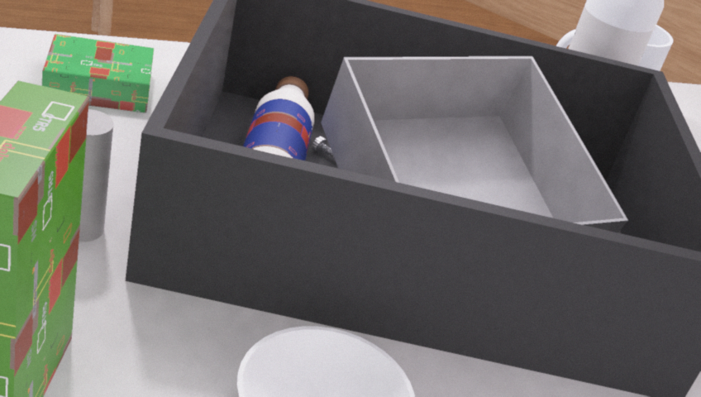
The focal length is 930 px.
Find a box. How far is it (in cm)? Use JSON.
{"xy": [100, 71], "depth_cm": 80.5}
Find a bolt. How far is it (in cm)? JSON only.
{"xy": [321, 146], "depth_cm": 81.8}
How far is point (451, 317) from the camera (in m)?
0.633
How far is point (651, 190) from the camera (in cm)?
77.7
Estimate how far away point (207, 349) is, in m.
0.602
